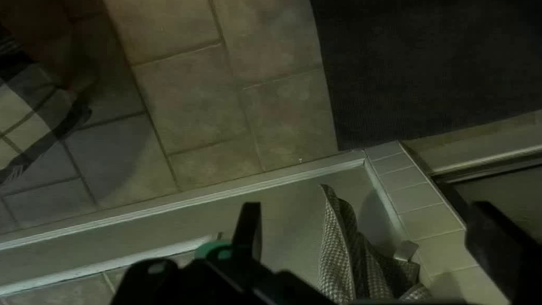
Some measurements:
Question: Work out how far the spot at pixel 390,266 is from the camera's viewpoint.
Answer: It's roughly 83 centimetres from the lens.

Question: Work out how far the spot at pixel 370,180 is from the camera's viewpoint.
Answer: It's roughly 130 centimetres from the lens.

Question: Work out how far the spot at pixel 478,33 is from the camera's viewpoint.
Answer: It's roughly 121 centimetres from the lens.

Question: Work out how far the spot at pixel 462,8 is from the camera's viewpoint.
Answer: It's roughly 118 centimetres from the lens.

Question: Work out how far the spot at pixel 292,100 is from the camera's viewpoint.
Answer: It's roughly 137 centimetres from the lens.

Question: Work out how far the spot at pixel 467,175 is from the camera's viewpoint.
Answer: It's roughly 134 centimetres from the lens.

